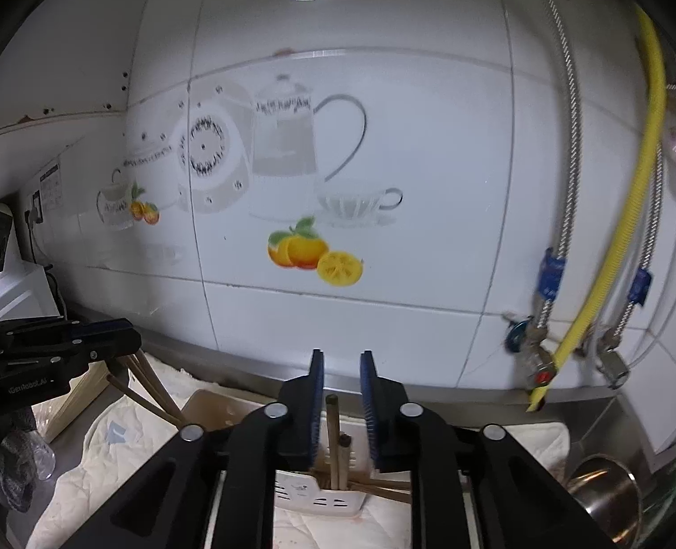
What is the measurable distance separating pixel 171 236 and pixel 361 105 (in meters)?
0.270

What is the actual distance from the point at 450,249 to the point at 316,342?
0.184 meters

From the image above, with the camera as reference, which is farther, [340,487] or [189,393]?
[189,393]

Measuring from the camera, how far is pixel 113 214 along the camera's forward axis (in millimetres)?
312

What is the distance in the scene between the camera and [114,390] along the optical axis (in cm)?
37.7

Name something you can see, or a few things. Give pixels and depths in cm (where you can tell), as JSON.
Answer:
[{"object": "holder", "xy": [317, 500], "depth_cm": 20.8}, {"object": "pale wooden chopstick", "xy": [334, 433]}]

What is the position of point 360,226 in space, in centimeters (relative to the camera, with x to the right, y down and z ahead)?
(2.1, -4.5, 25.4)

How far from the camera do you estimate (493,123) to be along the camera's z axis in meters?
0.189

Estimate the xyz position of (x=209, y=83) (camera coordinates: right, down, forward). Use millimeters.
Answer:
(-137, -208, 219)

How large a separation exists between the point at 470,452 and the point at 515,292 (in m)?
0.238

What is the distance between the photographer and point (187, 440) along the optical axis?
0.192ft

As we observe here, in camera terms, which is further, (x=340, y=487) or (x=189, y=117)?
(x=189, y=117)

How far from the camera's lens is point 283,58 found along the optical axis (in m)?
0.200

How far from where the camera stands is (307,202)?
255 mm

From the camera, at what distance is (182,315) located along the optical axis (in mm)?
353

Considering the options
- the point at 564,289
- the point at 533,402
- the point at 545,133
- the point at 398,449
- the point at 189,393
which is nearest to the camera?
the point at 398,449

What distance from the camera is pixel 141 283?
351mm

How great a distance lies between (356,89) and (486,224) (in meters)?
0.170
